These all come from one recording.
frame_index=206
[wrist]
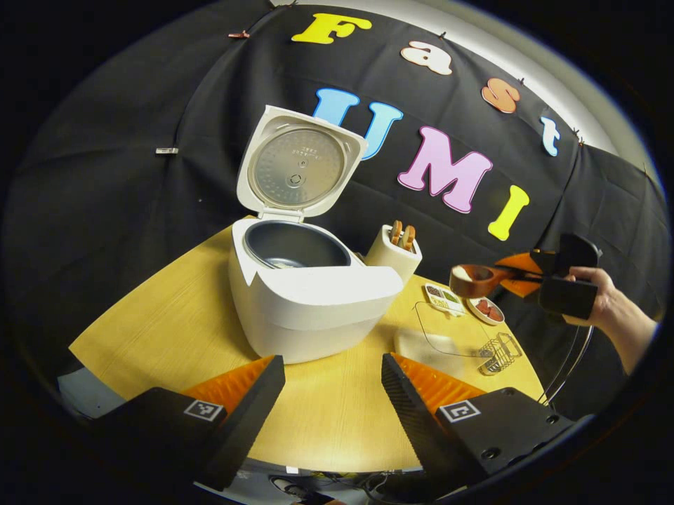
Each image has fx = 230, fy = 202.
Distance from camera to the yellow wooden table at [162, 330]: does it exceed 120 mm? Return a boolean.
True
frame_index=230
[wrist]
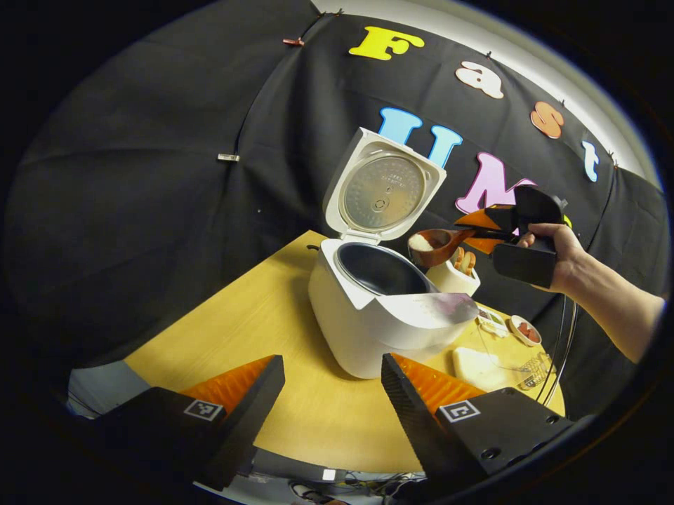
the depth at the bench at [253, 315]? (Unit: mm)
Approximately 375 mm
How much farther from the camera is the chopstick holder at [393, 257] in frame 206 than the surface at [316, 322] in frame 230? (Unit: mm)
137 mm
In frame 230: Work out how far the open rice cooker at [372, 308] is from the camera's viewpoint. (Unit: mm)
Approximately 261 mm
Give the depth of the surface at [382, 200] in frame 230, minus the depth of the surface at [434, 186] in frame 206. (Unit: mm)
-303 mm
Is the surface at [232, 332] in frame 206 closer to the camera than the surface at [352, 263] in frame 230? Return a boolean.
True
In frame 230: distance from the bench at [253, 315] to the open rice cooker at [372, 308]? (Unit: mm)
Approximately 233 mm
